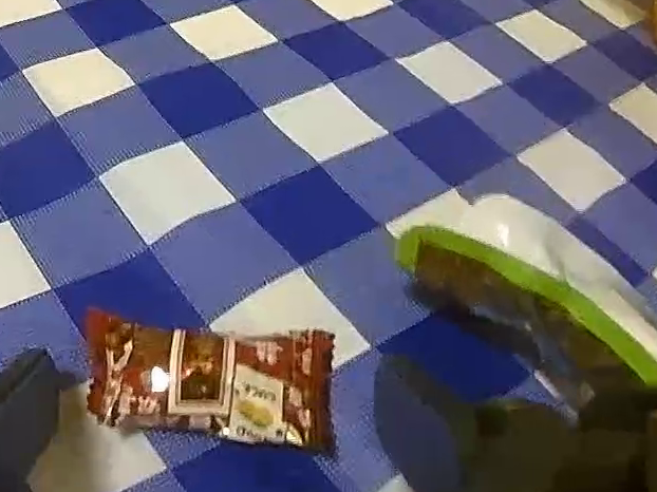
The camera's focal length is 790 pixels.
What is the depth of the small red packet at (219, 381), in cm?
16.5
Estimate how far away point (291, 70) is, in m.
0.25
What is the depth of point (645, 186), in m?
0.22
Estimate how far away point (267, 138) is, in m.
0.23
